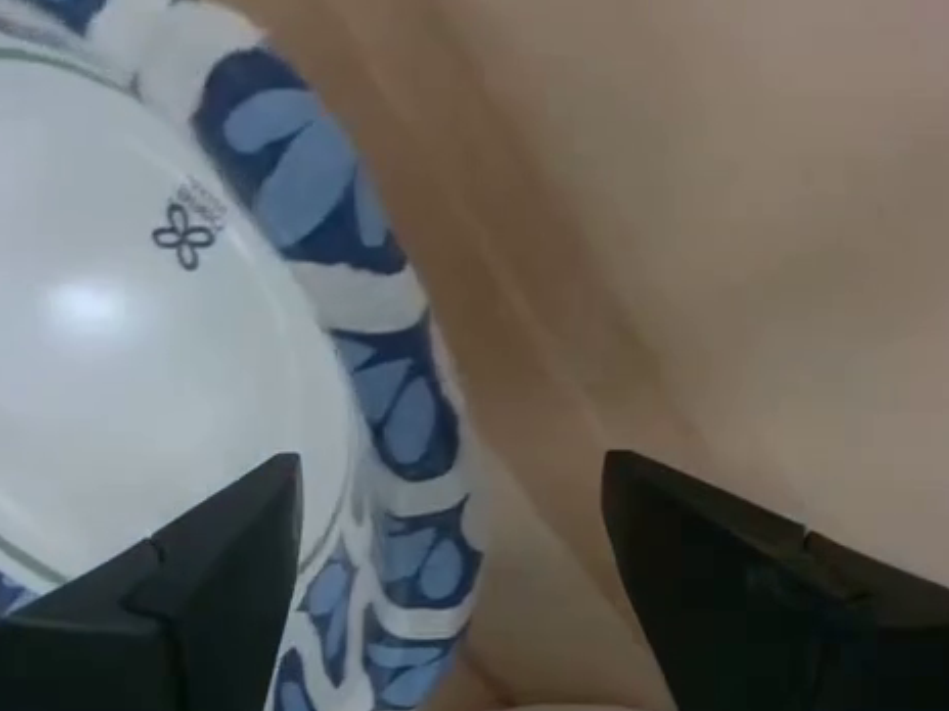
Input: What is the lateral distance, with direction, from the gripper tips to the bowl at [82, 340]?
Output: My estimate is 76 mm to the left.
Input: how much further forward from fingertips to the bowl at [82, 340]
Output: The bowl at [82, 340]: 39 mm.
